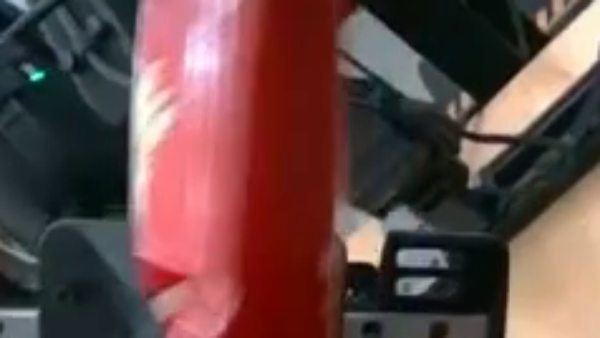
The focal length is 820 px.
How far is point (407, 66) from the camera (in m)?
0.94
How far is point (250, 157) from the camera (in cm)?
9.3
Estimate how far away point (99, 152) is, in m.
0.30
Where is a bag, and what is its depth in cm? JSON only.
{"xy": [233, 268], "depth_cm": 9.2}
